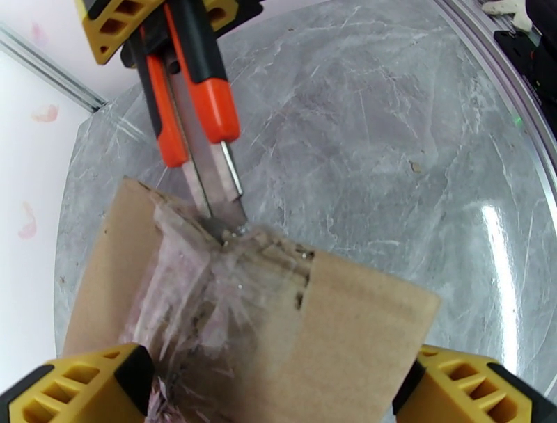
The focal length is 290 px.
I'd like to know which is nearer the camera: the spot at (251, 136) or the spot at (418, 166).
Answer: the spot at (418, 166)
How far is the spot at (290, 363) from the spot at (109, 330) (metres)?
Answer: 0.078 m
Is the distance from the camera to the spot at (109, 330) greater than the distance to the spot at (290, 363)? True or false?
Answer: true
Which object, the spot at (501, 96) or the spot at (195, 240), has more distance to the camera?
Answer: the spot at (501, 96)
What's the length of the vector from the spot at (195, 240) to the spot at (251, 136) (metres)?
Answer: 0.236 m
